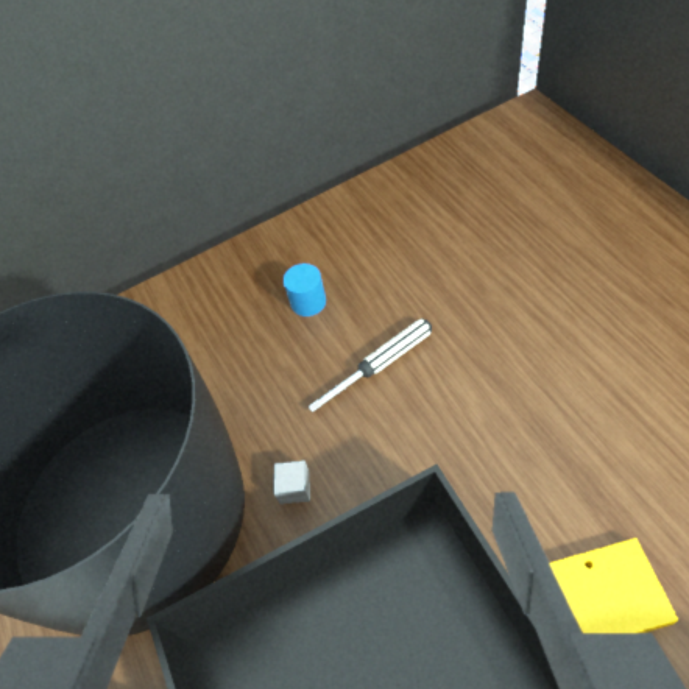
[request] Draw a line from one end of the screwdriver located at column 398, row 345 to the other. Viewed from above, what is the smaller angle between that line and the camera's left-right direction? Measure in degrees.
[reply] 37
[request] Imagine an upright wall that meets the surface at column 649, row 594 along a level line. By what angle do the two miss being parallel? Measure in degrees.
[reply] 90
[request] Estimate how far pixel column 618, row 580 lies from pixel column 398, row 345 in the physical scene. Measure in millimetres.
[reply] 251
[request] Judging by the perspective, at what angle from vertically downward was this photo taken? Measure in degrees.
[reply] 35
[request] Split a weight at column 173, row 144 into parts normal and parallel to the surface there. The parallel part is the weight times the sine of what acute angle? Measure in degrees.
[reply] 90
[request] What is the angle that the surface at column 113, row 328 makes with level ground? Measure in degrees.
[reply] 89
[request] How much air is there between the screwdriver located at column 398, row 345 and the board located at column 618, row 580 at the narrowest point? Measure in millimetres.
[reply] 206
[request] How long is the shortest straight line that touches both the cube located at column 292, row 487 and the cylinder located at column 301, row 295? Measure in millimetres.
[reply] 162
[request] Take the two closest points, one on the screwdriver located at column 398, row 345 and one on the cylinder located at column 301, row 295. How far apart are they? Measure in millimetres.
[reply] 77
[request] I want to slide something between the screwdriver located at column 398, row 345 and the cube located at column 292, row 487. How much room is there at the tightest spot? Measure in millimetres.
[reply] 53
